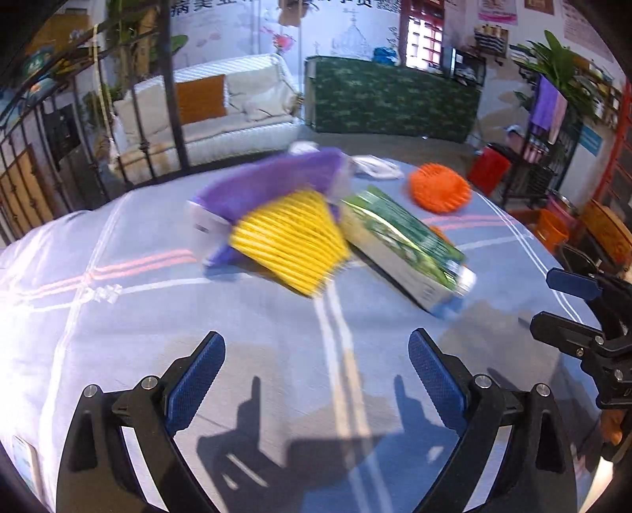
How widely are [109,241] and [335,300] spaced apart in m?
0.321

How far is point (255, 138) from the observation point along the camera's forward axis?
1076 millimetres

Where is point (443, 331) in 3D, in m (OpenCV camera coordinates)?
(0.106, 0.056, 0.180)

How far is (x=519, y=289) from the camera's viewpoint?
0.208 m

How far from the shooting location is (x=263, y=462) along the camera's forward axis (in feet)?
0.368

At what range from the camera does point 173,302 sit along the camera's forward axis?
0.193m

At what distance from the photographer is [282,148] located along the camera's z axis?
1182 millimetres

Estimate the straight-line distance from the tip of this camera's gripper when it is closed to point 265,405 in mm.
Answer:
69

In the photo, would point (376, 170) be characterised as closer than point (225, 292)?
No

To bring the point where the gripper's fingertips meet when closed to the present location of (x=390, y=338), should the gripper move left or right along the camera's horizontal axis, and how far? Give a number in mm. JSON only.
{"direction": "right", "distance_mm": 57}

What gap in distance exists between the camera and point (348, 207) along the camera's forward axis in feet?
0.670

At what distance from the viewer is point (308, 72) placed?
167.5 cm

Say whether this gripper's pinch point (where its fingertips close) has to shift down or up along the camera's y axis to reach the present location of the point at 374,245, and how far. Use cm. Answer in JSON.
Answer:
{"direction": "up", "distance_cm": 5.1}

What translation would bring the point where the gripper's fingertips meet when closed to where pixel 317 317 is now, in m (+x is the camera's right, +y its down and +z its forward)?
(0.000, 0.007, 0.059)

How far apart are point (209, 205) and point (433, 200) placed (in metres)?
0.252

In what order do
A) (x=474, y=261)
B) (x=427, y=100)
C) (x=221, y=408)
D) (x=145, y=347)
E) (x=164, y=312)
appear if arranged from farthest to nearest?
1. (x=427, y=100)
2. (x=474, y=261)
3. (x=164, y=312)
4. (x=145, y=347)
5. (x=221, y=408)

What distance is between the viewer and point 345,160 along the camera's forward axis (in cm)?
21.3

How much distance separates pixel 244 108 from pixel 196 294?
1.412 meters

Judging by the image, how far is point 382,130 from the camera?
77.46 inches

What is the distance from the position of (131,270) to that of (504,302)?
1.345ft

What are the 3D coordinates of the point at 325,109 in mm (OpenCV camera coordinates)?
(62, -1331, 1767)

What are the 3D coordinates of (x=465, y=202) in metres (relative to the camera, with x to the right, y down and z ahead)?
(0.192, -0.082, 0.267)

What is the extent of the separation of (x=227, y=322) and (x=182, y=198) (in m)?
0.230

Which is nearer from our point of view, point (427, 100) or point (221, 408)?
point (221, 408)

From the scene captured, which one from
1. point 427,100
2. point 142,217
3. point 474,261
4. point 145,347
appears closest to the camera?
point 145,347

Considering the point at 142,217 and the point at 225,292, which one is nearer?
the point at 225,292

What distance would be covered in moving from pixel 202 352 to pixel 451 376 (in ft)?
0.310
